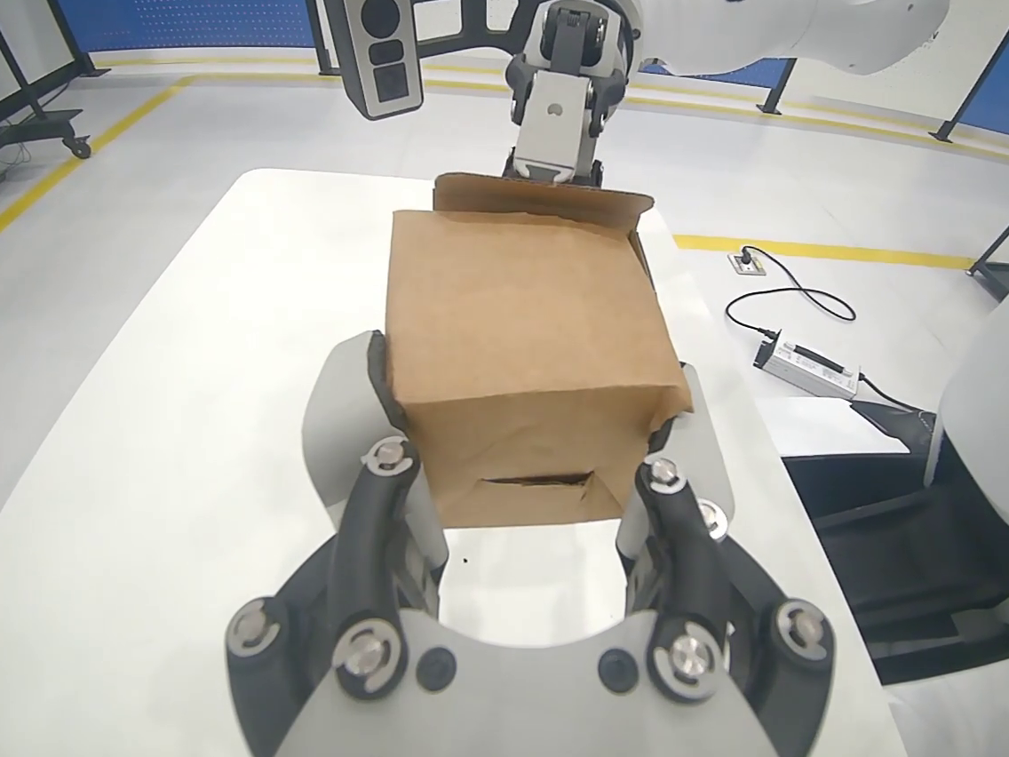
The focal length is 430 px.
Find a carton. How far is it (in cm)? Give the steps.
Pixel: (522, 338)
Opposite edges: (387, 353), (672, 344)
Size in pixels = √((672 − 387)² + (353 − 344)²) = 285 px
Physical size ≈ 7.5 cm
Distance = focal length × physical size / size in pixels = 430 × 7.5 / 285 = 11.3 cm
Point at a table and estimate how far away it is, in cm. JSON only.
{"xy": [168, 338], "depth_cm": 37.1}
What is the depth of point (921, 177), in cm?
232.5
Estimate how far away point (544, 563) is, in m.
0.288
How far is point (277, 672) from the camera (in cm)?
6.5
